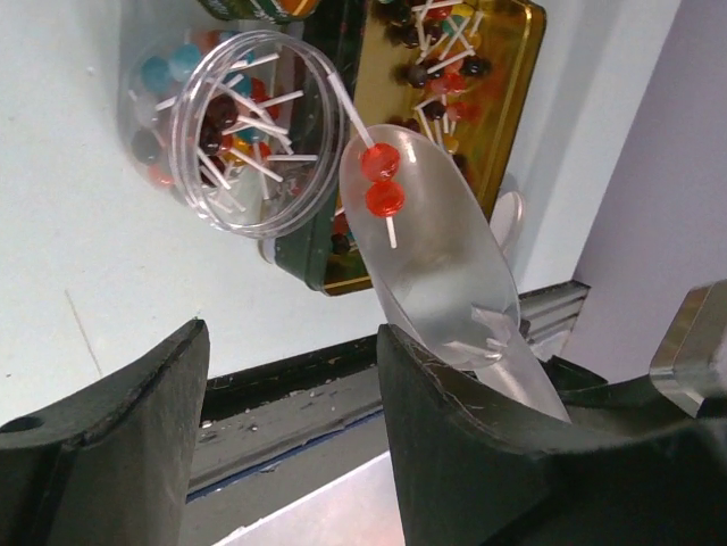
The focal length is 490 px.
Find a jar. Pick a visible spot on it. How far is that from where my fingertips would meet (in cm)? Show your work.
Where the fingertips would meet: at (289, 332), depth ≈ 14.9 cm
Jar: at (215, 124), depth ≈ 20.9 cm
Ahead = object depth - fingertip depth = 20.9 - 14.9 = 6.0 cm
Right of the fingertips ≈ -3.3 cm
Down from the fingertips ≈ -8.2 cm
Straight-line distance = √(ahead² + right² + down²) = √(6.0² + (-3.3)² + (-8.2)²) = 10.7 cm
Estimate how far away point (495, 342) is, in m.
0.217
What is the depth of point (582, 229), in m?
0.660
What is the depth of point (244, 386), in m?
0.343
